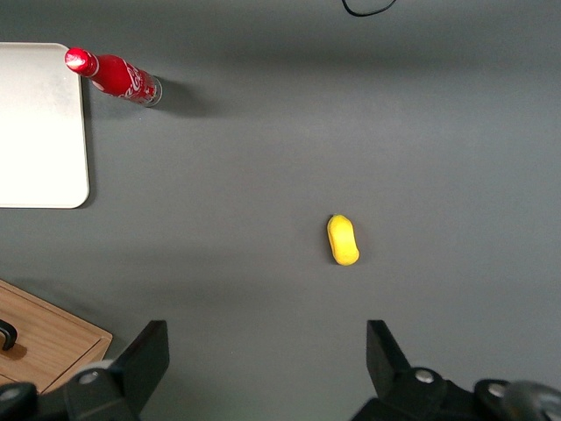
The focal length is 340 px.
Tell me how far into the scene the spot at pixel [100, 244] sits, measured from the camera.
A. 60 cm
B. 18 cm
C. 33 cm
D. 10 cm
A.
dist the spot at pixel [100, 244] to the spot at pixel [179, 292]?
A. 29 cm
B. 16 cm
B.
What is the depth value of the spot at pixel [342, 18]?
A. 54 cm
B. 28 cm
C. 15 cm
A.
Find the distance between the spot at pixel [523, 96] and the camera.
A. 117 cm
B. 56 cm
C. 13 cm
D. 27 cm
B.
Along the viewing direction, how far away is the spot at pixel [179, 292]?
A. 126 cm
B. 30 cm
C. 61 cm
C.
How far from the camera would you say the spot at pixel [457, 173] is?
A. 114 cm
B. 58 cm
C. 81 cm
B.
